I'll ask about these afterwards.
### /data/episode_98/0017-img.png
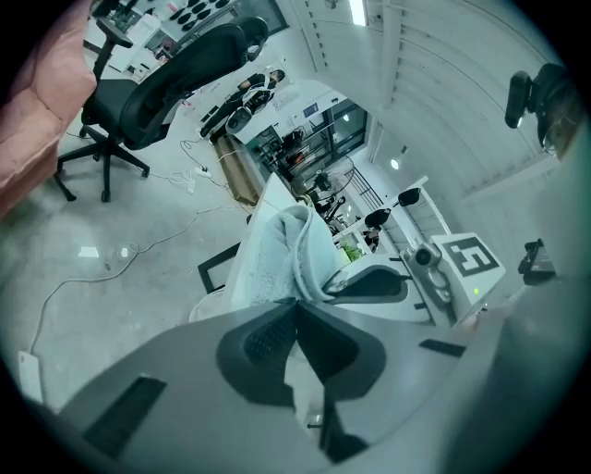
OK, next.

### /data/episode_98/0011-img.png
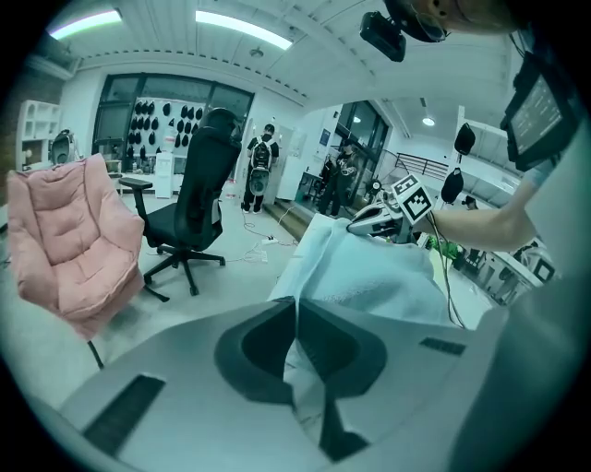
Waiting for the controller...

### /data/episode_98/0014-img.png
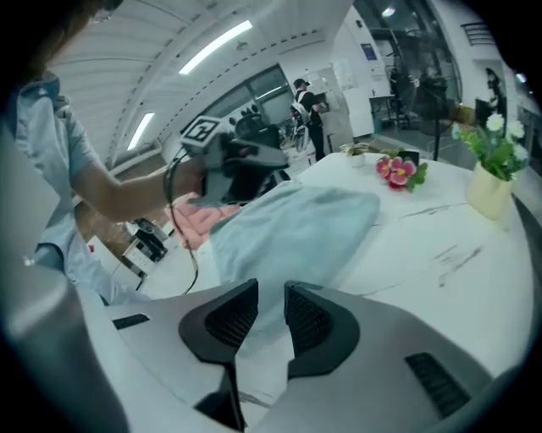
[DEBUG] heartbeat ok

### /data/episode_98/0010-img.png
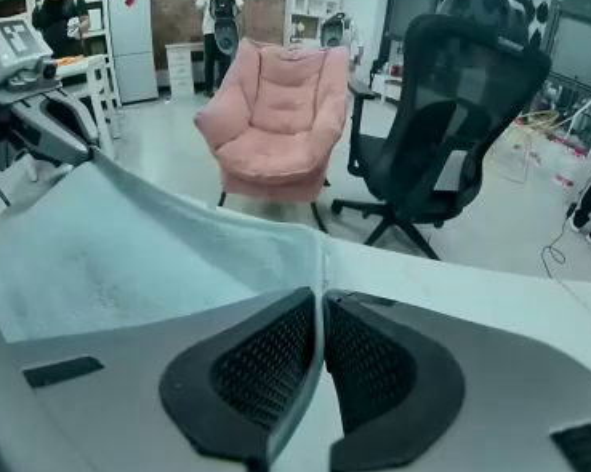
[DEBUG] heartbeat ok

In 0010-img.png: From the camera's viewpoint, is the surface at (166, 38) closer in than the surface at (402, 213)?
No

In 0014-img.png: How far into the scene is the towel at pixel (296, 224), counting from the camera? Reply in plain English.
Depth: 263 mm.

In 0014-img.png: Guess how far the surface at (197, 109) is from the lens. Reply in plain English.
Roughly 2660 mm from the viewpoint.

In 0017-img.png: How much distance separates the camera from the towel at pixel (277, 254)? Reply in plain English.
I'd say 158 mm.

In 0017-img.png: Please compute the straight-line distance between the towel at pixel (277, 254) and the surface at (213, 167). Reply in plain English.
~2024 mm

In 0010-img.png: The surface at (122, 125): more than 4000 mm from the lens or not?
No

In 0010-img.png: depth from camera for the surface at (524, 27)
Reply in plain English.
That's 289 mm.

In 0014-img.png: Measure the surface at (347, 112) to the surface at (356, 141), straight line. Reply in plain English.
Estimated: 649 mm.

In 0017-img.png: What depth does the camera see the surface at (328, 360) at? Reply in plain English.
66 mm, roughly.

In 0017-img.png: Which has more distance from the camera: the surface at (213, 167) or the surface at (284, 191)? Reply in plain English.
The surface at (213, 167) is further.

